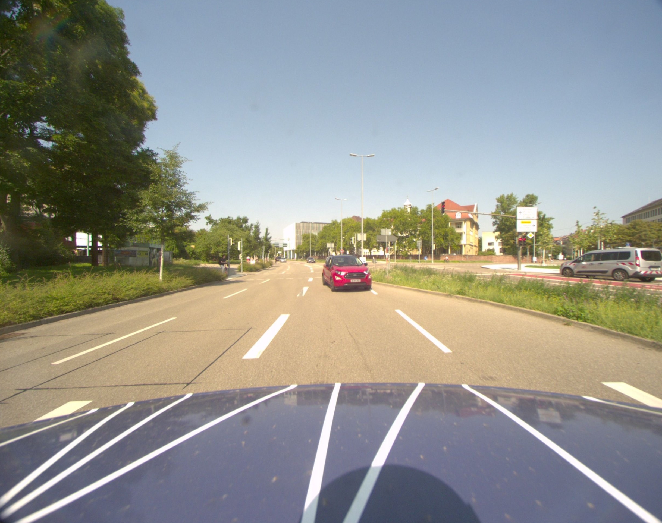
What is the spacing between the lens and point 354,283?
10641mm

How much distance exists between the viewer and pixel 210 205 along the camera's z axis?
43.1ft

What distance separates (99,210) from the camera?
14362 mm

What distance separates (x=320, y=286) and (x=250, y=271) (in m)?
15.7

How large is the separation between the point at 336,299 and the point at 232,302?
397 centimetres

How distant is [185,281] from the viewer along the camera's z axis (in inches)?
525

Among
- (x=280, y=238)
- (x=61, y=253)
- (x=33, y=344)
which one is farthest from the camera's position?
(x=280, y=238)

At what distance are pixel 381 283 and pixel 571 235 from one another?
30.1m

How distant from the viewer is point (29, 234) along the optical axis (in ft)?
68.9

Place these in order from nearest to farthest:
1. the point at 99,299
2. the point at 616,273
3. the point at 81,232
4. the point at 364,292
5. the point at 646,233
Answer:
the point at 99,299 → the point at 364,292 → the point at 616,273 → the point at 81,232 → the point at 646,233

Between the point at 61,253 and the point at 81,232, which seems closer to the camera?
the point at 81,232

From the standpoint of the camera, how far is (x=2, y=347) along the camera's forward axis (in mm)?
5330

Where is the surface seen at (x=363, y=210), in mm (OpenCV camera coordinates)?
(3534, -5368, 26034)

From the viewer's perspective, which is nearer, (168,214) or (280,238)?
(168,214)

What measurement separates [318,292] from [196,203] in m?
7.76

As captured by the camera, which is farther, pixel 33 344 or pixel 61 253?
pixel 61 253

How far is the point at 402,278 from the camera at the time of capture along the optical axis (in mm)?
14114

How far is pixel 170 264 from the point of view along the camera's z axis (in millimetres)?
27973

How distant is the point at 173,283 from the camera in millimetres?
12184

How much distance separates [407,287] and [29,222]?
100 feet

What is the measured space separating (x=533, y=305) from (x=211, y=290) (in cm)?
1378

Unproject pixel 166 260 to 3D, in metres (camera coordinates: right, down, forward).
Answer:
(-19.77, -0.12, 30.59)

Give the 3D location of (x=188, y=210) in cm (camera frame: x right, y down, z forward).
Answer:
(-716, -261, 1273)
